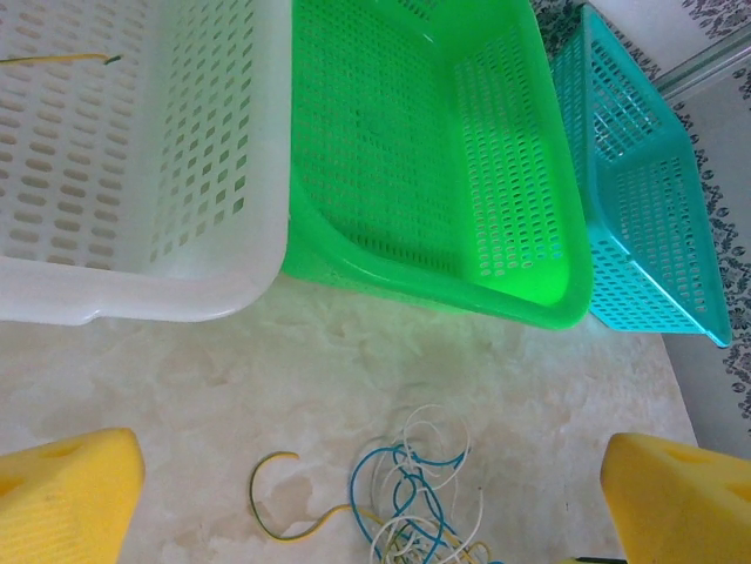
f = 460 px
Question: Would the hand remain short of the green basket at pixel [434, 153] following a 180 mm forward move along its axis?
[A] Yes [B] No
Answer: A

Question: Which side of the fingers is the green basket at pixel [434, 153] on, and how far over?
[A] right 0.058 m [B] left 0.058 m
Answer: A

